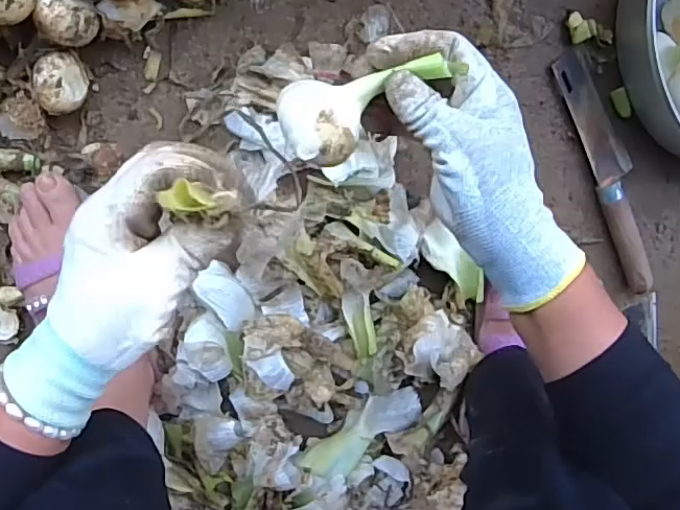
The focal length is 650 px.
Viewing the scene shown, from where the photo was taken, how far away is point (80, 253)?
0.882ft

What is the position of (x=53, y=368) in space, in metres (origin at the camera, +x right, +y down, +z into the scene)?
(-0.130, 0.057, 0.276)

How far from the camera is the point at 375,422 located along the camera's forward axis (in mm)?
581

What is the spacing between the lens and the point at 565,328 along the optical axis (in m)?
0.332

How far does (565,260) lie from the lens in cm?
33.2

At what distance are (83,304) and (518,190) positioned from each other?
0.715 feet

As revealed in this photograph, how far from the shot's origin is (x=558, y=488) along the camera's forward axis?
31.2cm

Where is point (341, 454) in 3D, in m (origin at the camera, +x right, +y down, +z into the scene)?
(0.006, 0.179, 0.562)

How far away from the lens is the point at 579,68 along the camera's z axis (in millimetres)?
542

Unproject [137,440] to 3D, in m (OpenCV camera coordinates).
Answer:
(-0.118, 0.117, 0.369)

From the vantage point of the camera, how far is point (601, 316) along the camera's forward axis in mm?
334

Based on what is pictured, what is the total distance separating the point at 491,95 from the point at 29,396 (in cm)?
27.7

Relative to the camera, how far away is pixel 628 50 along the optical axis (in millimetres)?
521

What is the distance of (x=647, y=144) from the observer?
22.50 inches

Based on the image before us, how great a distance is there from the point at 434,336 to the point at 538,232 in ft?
0.787
